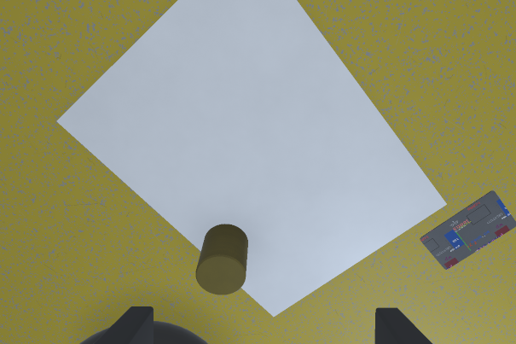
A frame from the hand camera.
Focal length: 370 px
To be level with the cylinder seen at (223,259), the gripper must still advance 18.8 cm.
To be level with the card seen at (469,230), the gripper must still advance 24.1 cm.
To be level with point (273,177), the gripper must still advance 21.8 cm.
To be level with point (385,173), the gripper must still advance 21.7 cm.
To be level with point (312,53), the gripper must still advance 17.8 cm.
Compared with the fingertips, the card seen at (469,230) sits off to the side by 20.9 cm right.
